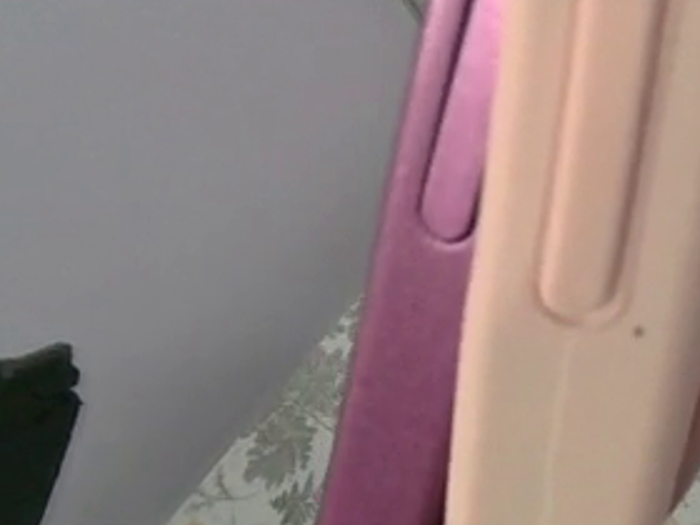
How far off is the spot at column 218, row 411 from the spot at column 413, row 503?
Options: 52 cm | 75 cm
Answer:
75 cm
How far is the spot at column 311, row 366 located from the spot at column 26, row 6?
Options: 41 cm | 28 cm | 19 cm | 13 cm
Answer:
28 cm
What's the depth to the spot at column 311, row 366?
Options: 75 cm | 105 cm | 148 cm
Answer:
75 cm
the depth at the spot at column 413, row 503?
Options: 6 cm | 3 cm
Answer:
6 cm
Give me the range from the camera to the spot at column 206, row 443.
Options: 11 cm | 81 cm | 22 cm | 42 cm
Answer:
81 cm
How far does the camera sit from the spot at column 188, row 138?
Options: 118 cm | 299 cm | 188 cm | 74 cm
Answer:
74 cm
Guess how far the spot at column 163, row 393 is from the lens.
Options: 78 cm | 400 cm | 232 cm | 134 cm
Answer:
78 cm
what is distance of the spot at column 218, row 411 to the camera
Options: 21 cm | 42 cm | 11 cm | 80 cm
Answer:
80 cm
